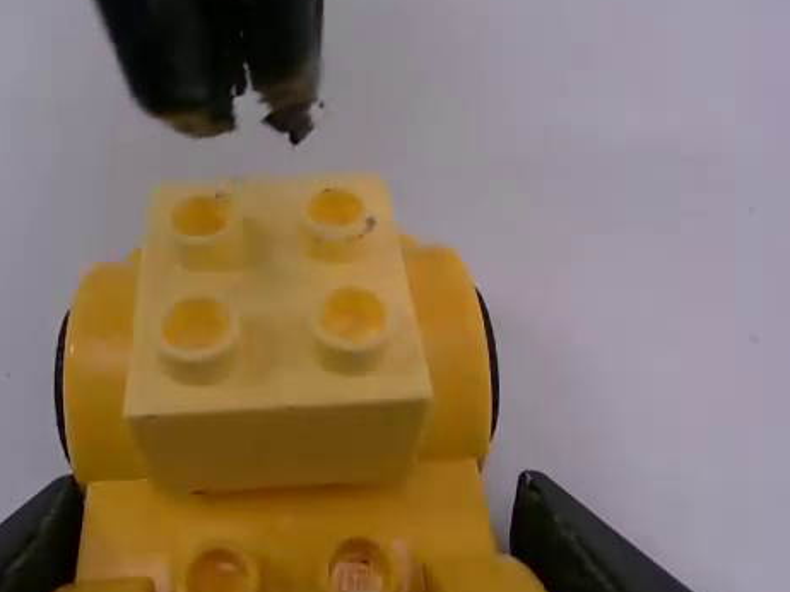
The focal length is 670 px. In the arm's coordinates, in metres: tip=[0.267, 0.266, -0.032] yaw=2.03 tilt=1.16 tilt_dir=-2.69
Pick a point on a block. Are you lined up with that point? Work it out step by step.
Block: at (276, 372)
Where the gripper would land if lowered vertically: (304, 515)
Gap right in the image ≈ -0.003 m
Gap up in the image ≈ 0.003 m
Image right, in the arm's axes = (cos(yaw), sin(yaw)) = (cos(2.03), sin(2.03)) = (-0.443, 0.896)
Image up, in the arm's axes = (-sin(yaw), cos(yaw)) = (-0.896, -0.443)
Move = gap right · image right + gap up · image up = -0.003 · (-0.443, 0.896) + 0.003 · (-0.896, -0.443) = (-0.001, -0.004) m
Target = tip + move = (0.267, 0.266) + (-0.001, -0.004) = (0.266, 0.262) m
Length of the move = √((-0.001)² + (-0.004)²) = 0.004 m
Lined up (within 0.02 m)? 0.004 < 0.02, so yes
